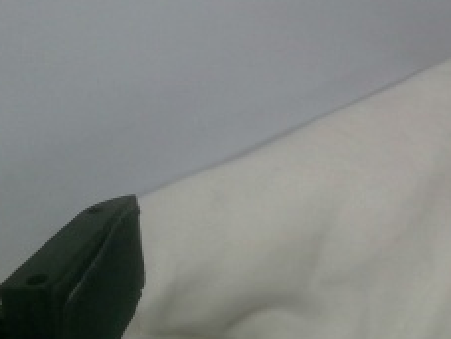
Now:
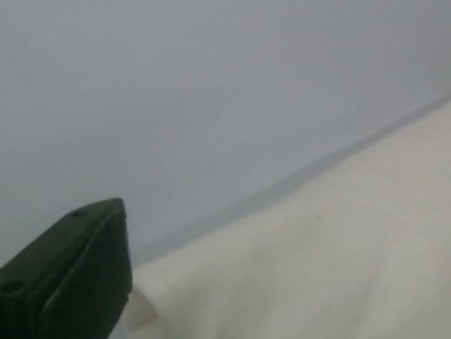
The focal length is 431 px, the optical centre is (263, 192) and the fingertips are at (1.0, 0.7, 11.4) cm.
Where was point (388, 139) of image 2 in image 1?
[354, 108]
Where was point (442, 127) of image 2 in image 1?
[407, 97]
